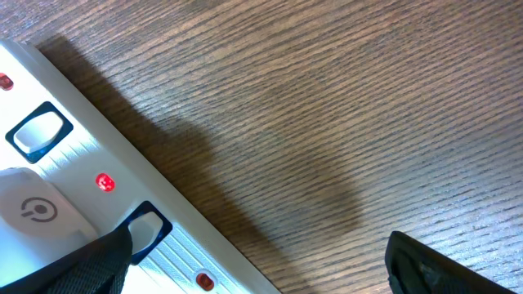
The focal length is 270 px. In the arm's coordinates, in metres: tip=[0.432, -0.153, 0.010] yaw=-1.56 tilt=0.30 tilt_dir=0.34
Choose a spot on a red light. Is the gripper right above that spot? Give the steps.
Red light: pixel (104, 180)
Spot straight below the gripper: (263, 218)
Offset right in the image ≈ -0.059 m
Offset up in the image ≈ 0.021 m
Image right, in the arm's axes = (cos(yaw), sin(yaw)) = (cos(-1.56), sin(-1.56)) = (0.011, -1.000)
Image up, in the arm's axes = (-sin(yaw), cos(yaw)) = (1.000, 0.011)
Move = offset right × image right + offset up × image up = -0.059 × (0.011, -1.000) + 0.021 × (1.000, 0.011) = (0.020, 0.059) m
New position = tip + move = (0.432, -0.153) + (0.020, 0.059) = (0.452, -0.094) m
Distance to move = √(0.020² + 0.059²) = 0.062 m
Lined up (within 0.02 m)? 0.062 ≥ 0.02, so no
